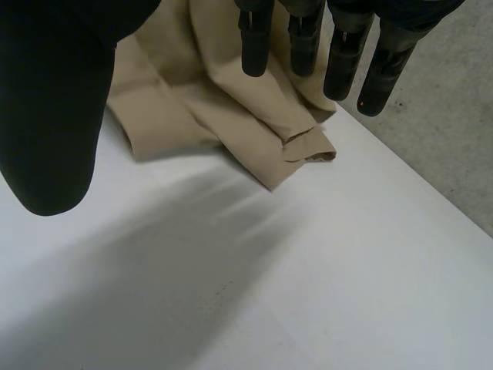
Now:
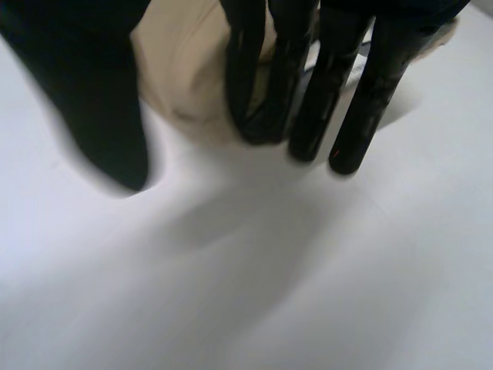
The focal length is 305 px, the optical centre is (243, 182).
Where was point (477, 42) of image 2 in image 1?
[360, 145]
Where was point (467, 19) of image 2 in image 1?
[350, 125]
